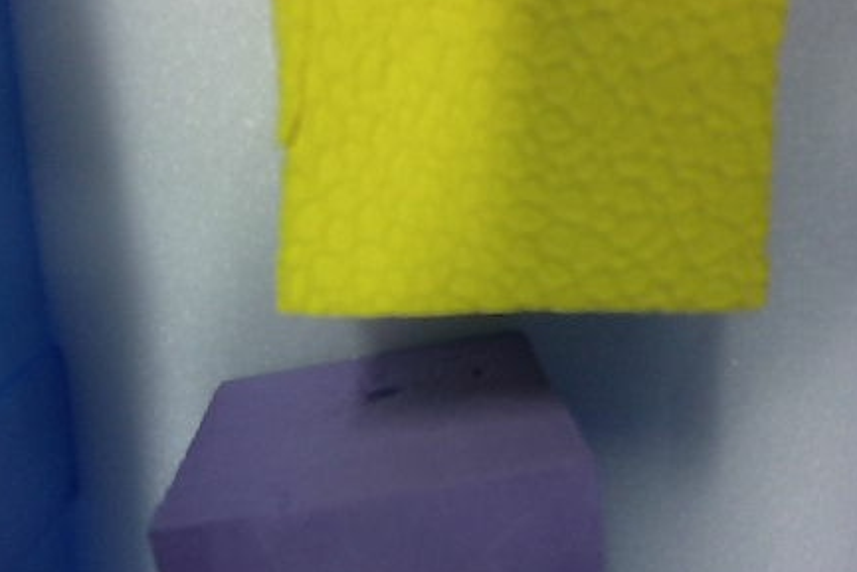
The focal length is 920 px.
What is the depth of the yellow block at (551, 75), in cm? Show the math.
Real size ≈ 5.7 cm
Edges: (282, 75), (774, 75)
Size in pixels = 774 − 282 = 492 px
Depth = focal length × real size / size in pixels = 920 × 5.7 / 492 = 10.7 cm
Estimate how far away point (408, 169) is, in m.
0.112
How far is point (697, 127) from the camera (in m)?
0.108
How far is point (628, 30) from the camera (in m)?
0.106
